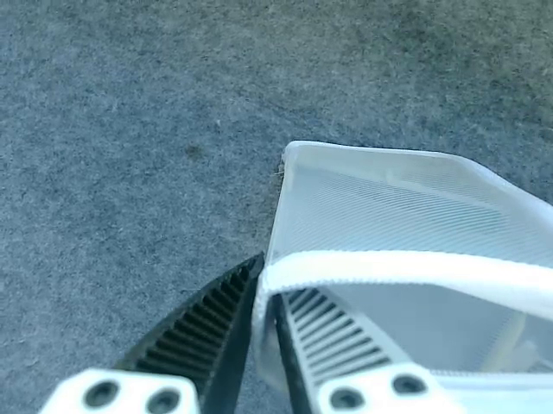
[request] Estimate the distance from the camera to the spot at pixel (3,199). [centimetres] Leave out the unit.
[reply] 30.2
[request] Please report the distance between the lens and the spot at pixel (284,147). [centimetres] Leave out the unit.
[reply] 29.4
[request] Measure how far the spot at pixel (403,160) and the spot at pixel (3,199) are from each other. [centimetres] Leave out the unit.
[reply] 30.4
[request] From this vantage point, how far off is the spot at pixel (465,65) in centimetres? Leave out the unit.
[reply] 29.7
